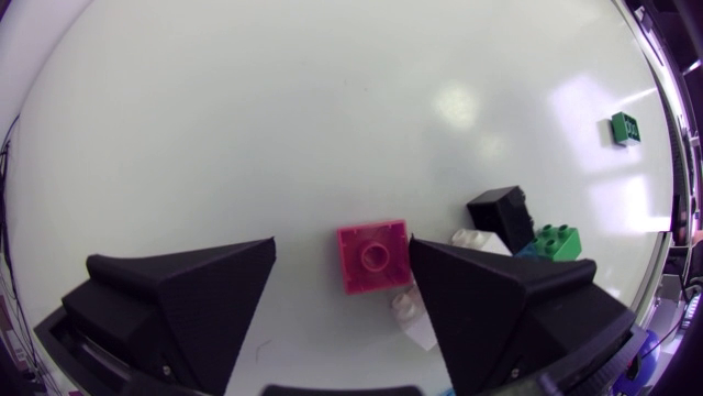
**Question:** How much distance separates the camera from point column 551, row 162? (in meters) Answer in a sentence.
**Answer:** From where the picture was taken, point column 551, row 162 is about 0.138 meters away.

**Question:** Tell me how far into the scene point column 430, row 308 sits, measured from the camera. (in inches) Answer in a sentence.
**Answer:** Point column 430, row 308 sits 3.4 inches from the camera.

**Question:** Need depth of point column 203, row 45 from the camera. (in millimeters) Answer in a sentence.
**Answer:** From the lens, point column 203, row 45 is about 147 millimeters away.

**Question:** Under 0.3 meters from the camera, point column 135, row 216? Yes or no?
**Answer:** yes

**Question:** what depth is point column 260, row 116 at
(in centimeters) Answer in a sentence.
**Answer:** Looking through the camera, point column 260, row 116 is about 14.0 centimeters away.

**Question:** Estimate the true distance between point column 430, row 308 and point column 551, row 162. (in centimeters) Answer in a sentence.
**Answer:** From point column 430, row 308 to point column 551, row 162 it is 14.9 centimeters.

